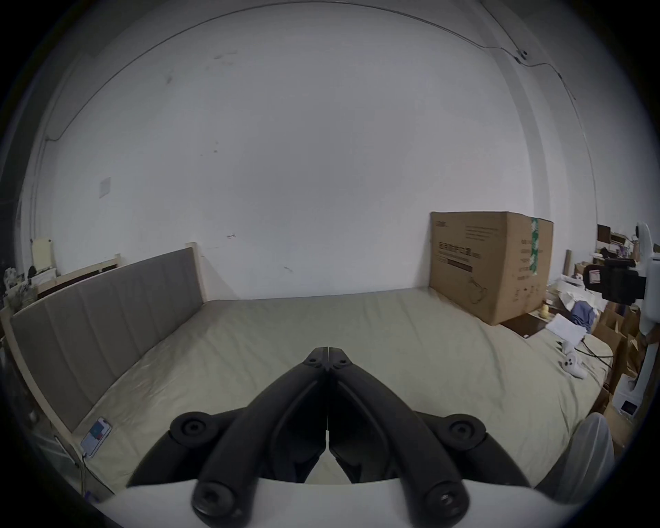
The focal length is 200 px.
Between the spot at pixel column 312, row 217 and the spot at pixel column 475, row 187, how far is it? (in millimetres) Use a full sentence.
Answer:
distance from the spot at pixel column 475, row 187 to the spot at pixel column 312, row 217 is roughly 1226 millimetres
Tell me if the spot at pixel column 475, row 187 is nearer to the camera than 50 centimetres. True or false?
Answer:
False.
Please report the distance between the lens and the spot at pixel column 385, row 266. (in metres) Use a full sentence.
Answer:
Relative to the camera, the spot at pixel column 385, row 266 sits at a depth of 1.197 metres.
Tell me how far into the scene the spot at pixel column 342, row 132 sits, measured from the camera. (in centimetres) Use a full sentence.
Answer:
The estimated depth of the spot at pixel column 342, row 132 from the camera is 99.4 centimetres.
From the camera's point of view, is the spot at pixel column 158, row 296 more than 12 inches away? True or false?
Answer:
True.
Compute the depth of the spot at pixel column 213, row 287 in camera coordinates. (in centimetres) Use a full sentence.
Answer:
From the lens, the spot at pixel column 213, row 287 is about 111.9 centimetres away.
